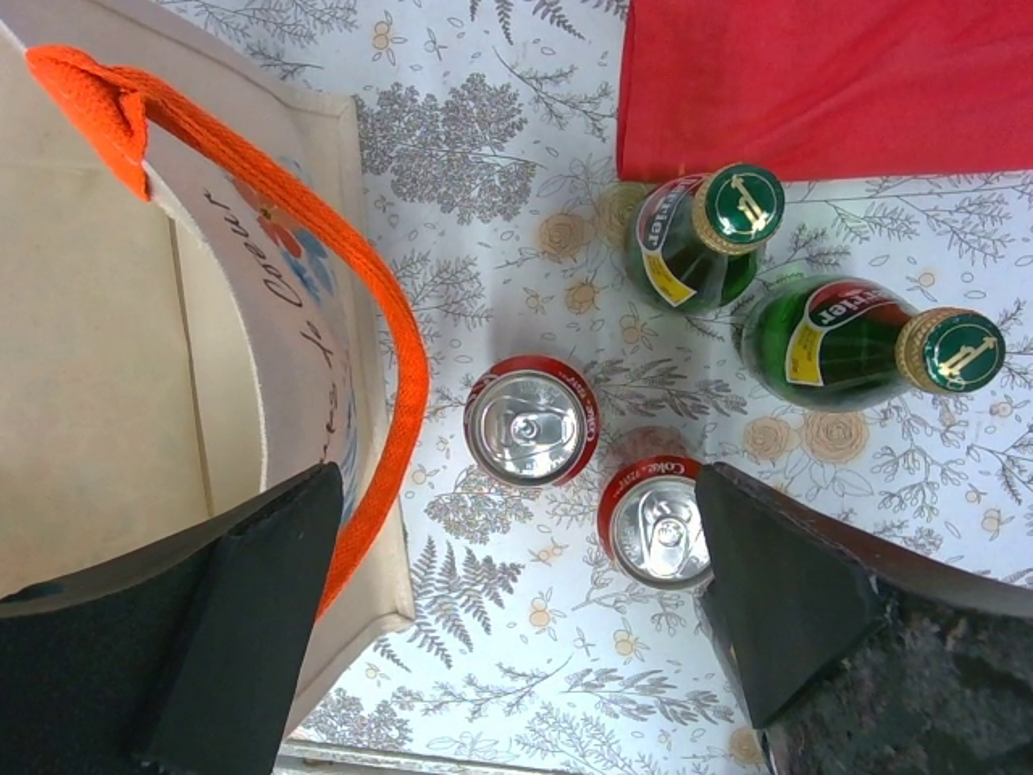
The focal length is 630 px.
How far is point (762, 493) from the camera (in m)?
0.122
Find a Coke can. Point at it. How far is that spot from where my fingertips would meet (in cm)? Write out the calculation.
Where the fingertips would meet: at (519, 474), depth ≈ 14.9 cm
Coke can: at (533, 410), depth ≈ 28.7 cm
Forward = object depth - fingertip depth = 28.7 - 14.9 = 13.8 cm
Right of the fingertips ≈ 0.6 cm
Down from the fingertips ≈ -1.1 cm
Distance = sqrt(forward^2 + right^2 + down^2) = sqrt(13.8^2 + 0.6^2 + (-1.1)^2) = 13.9 cm
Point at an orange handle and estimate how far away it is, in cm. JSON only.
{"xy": [108, 104], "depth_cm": 15.4}
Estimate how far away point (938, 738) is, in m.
0.066
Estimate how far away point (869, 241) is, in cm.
37.0
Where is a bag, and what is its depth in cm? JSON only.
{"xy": [210, 375], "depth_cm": 41.0}
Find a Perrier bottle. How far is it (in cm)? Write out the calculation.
Pixel: (833, 343)
Edges: (873, 283), (873, 404)
Size in the image = 404 - 283 = 121 px
Real size ≈ 5.0 cm
Depth = focal length * real size / size in the image = 630 * 5.0 / 121 = 26.0 cm
